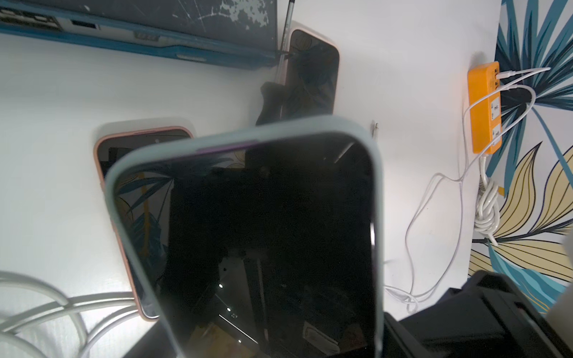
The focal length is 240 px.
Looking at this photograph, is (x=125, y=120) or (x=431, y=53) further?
(x=431, y=53)

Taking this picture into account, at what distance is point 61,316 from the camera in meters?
0.18

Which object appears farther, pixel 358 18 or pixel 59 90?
pixel 358 18

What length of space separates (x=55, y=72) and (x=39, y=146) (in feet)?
0.17

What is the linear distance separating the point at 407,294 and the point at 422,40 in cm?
40.3

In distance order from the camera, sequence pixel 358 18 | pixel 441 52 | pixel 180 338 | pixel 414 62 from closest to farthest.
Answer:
pixel 180 338 < pixel 358 18 < pixel 414 62 < pixel 441 52

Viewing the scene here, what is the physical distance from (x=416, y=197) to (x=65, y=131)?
470 millimetres

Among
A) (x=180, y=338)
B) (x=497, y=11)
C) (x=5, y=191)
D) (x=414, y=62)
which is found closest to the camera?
(x=180, y=338)

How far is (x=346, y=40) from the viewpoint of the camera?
31.0 centimetres

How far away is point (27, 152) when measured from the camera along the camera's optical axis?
161 mm

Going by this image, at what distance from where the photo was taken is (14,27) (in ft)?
0.49

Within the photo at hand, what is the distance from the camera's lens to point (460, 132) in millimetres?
488

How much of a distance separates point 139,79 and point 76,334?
199 millimetres

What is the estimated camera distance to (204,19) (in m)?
0.18

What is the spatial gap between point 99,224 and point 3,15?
135 millimetres

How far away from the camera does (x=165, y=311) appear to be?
0.281ft

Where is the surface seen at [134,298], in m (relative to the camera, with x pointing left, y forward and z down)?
(0.133, 0.203, 0.098)

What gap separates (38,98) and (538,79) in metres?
0.78

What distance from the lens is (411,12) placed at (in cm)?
37.3

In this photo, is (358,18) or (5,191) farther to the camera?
(358,18)

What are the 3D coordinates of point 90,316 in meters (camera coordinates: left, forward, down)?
(0.161, 0.188, 0.106)

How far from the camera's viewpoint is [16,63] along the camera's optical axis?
0.15 meters

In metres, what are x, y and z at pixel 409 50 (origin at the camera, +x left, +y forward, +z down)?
(-0.185, 0.380, -0.180)
